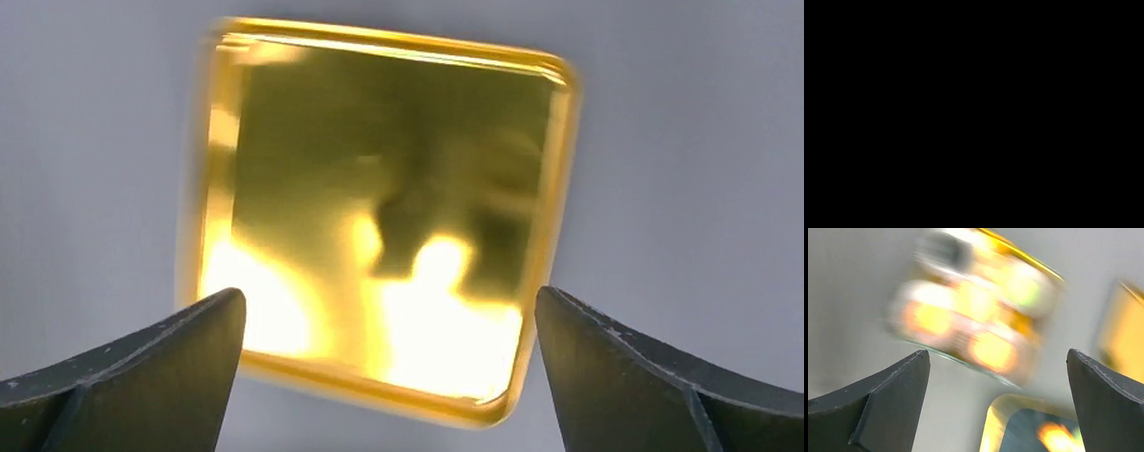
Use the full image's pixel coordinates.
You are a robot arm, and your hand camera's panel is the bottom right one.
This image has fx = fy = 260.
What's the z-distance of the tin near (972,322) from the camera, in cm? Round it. The estimated depth of the tin near (972,322) from the camera is 34 centimeters.
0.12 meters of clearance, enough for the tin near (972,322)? Nope
